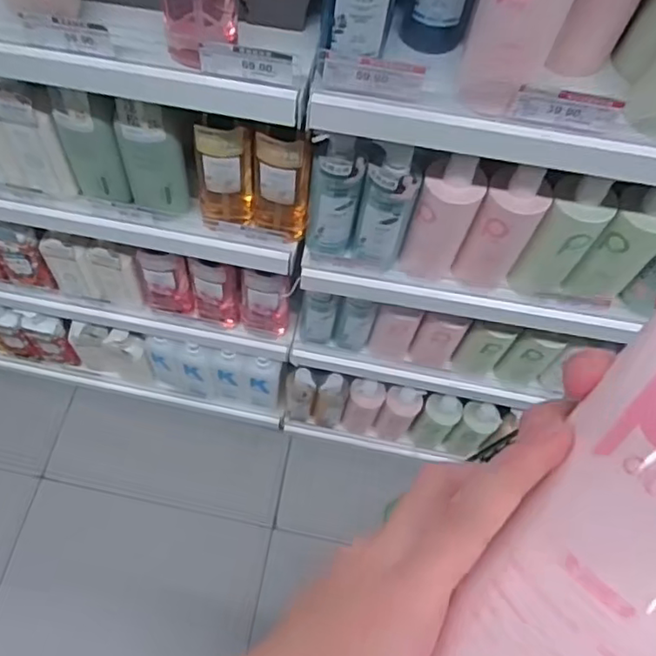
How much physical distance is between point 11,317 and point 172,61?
2.931ft

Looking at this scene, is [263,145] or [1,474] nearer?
[263,145]

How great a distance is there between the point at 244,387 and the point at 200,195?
570 millimetres

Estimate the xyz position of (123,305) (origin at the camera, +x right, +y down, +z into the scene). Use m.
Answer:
(-0.435, -0.047, 1.205)

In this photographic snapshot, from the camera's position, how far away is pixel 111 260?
3.504 feet

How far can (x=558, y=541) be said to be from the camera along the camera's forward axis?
19.1cm

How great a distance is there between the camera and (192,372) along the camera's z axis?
1.348 m

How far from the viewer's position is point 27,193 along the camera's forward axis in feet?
2.968

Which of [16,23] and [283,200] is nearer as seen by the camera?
[16,23]

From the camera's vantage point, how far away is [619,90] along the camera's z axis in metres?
0.674

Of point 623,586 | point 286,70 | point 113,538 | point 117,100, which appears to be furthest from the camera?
point 113,538

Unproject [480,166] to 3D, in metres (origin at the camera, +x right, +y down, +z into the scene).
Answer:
(0.191, -0.204, 0.765)

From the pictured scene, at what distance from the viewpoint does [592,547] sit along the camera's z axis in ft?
0.604

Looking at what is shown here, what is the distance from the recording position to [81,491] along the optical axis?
5.348 ft

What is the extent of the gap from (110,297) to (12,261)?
0.199m

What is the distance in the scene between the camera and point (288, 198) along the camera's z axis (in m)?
0.833

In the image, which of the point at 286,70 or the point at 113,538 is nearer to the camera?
the point at 286,70

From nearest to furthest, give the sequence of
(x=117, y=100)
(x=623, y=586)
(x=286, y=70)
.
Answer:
1. (x=623, y=586)
2. (x=286, y=70)
3. (x=117, y=100)

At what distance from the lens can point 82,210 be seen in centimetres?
91.4

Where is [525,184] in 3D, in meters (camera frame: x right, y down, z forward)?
(0.242, -0.179, 0.756)

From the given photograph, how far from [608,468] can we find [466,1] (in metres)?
0.590

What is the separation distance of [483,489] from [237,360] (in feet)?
3.594

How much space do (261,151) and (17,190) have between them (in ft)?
1.418
